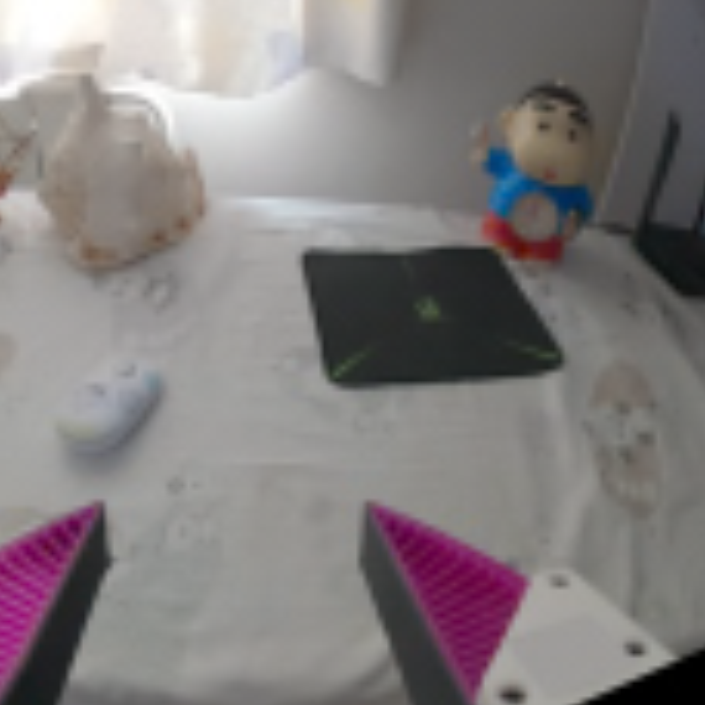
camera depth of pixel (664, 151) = 657 millimeters
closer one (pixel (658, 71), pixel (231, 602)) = Pixel (231, 602)
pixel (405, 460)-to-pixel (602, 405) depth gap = 79 millimeters
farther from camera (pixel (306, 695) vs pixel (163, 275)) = Pixel (163, 275)
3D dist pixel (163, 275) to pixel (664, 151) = 713 millimeters
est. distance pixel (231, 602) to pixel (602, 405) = 390 millimeters
